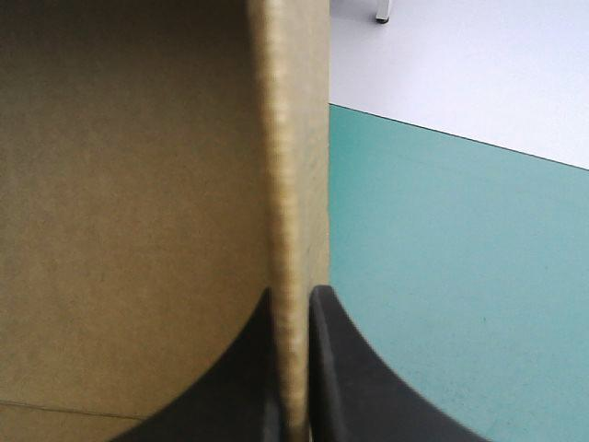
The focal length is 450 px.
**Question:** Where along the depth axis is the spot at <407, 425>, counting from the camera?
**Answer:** Its depth is about 6.3 cm.

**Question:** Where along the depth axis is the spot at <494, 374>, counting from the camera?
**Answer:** Its depth is about 41.1 cm.

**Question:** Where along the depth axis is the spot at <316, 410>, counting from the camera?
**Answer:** Its depth is about 8.6 cm.

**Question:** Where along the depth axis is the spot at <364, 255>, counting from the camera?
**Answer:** Its depth is about 48.1 cm.

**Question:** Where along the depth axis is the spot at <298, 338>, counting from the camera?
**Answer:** Its depth is about 8.5 cm.

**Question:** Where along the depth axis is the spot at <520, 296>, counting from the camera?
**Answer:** Its depth is about 44.8 cm.

